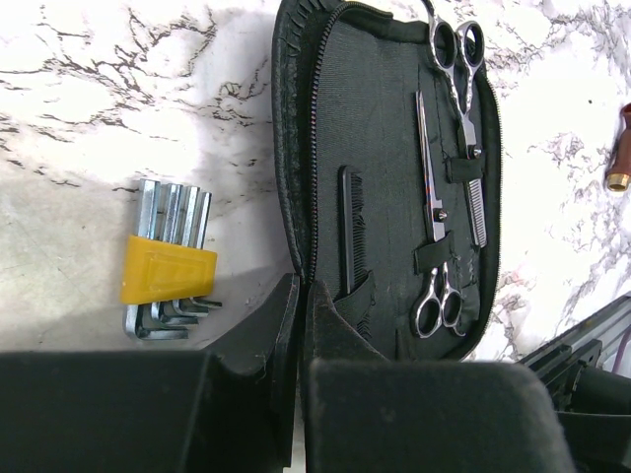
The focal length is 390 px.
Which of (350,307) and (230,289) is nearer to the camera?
(230,289)

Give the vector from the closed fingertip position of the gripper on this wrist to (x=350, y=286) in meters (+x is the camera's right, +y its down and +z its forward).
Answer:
(0.022, 0.003, 0.034)

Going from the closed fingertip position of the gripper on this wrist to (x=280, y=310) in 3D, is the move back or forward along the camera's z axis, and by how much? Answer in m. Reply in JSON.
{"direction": "back", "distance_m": 0.043}

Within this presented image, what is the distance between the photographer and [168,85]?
0.136 metres

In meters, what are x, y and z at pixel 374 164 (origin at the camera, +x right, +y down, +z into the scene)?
(0.028, -0.039, 0.196)

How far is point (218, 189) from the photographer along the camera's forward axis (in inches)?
6.03

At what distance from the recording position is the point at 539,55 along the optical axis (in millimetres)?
314

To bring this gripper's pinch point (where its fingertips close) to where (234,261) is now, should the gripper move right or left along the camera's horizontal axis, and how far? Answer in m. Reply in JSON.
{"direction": "left", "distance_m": 0.029}

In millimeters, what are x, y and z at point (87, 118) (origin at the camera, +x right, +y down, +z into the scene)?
(-74, -39, 122)

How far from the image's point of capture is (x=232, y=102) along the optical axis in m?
0.152

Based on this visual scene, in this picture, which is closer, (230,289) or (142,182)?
(142,182)

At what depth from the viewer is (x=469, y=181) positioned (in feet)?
0.839

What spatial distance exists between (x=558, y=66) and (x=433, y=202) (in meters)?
0.222

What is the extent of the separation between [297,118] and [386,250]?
0.293 ft

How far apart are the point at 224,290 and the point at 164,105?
0.074 m

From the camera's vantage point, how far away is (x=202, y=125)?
0.478 ft

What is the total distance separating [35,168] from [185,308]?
0.219 feet

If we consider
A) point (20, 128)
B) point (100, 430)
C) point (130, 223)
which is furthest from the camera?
point (130, 223)

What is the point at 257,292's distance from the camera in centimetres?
17.1

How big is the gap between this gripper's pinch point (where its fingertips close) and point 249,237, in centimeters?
3.4

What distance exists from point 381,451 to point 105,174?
0.423 feet

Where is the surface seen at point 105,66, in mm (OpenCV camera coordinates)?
(-69, -56, 123)

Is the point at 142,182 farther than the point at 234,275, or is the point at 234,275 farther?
the point at 234,275

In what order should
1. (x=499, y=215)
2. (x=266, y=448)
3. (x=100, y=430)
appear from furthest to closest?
1. (x=499, y=215)
2. (x=266, y=448)
3. (x=100, y=430)

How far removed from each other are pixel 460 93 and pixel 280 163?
6.00 inches

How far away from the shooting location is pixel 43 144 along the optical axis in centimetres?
11.6

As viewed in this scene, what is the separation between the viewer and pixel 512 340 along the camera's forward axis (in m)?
0.350
